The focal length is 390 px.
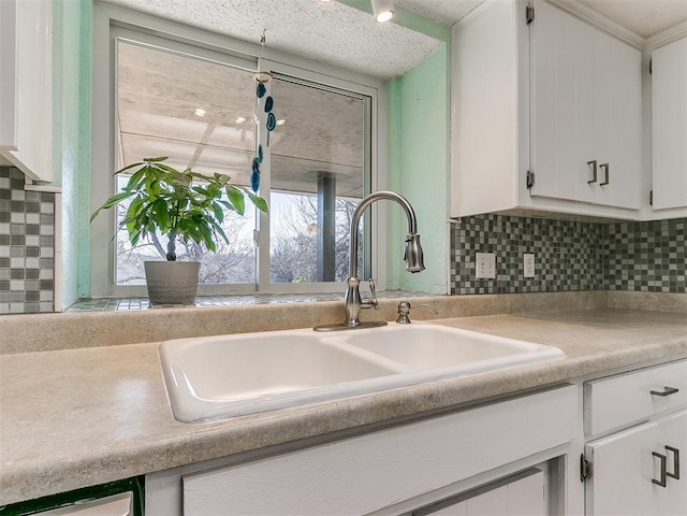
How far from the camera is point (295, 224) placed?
1599mm

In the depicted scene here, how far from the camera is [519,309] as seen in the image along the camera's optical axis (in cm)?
160

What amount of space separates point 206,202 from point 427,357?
82 cm

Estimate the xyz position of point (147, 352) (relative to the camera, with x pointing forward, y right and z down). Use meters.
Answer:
(0.90, -0.46, 0.22)

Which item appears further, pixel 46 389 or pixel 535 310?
pixel 535 310

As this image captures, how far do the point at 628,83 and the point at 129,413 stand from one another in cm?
201

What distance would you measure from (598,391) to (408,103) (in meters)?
1.34

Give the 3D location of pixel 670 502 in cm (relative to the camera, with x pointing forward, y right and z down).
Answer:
(104, 89, 66)

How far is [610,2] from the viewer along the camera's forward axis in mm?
1389

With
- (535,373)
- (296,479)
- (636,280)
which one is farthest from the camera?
(636,280)

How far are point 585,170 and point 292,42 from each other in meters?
1.20

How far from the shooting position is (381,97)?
179 centimetres

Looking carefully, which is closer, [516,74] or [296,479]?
[296,479]

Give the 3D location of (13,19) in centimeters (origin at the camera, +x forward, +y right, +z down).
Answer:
(57, -49, -35)

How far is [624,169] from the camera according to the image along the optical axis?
1.55 metres

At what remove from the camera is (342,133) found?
5.71 feet

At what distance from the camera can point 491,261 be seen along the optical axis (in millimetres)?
1577

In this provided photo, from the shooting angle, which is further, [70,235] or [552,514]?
[70,235]

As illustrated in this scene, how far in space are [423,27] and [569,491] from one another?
1.52 meters

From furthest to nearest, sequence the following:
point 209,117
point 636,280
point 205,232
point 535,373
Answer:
1. point 636,280
2. point 209,117
3. point 205,232
4. point 535,373

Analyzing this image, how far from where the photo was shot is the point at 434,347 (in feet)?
3.96

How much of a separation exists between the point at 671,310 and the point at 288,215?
1.74m

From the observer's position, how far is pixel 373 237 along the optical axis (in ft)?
5.72
